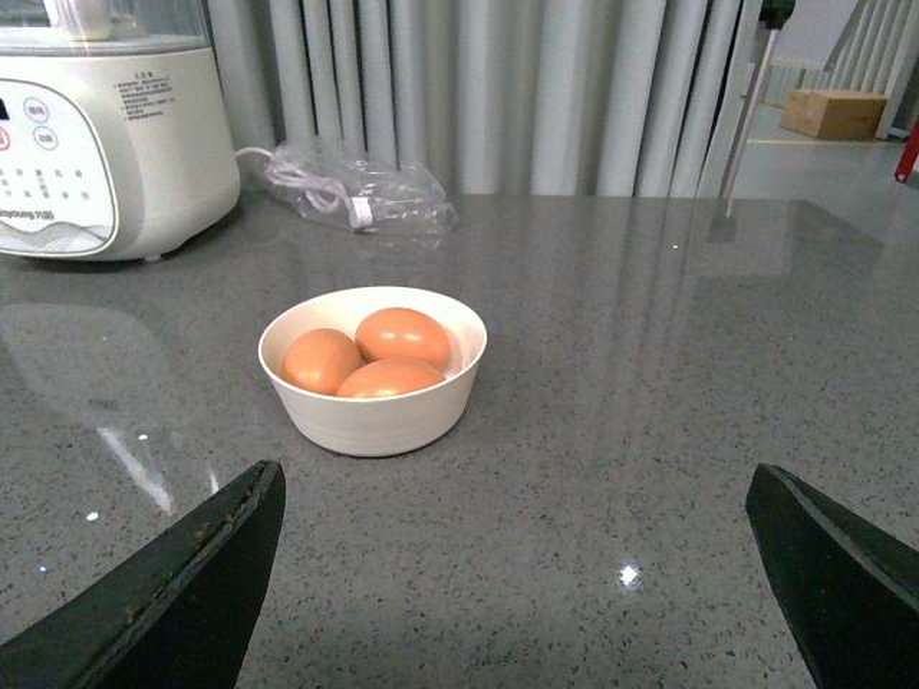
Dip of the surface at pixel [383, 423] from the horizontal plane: 75°
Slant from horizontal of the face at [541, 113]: 87°
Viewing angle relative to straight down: 60°
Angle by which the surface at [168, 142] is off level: 89°
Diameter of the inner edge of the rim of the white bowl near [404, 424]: 11 cm
